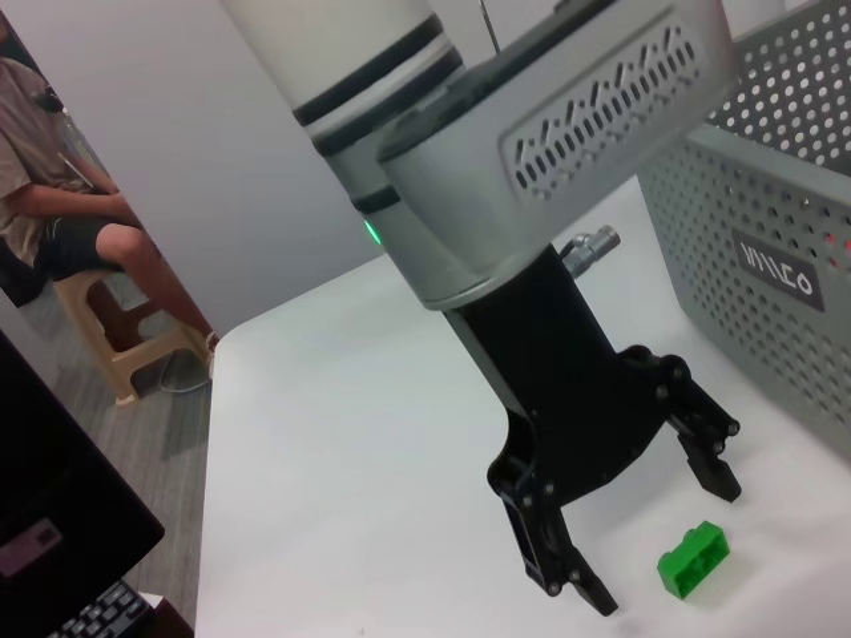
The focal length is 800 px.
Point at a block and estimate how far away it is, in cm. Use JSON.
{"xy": [692, 560], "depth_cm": 34.1}
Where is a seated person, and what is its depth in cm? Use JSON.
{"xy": [67, 200], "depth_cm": 215.3}
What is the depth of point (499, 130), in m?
0.22
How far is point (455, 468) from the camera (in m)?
0.47
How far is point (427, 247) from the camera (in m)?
0.25
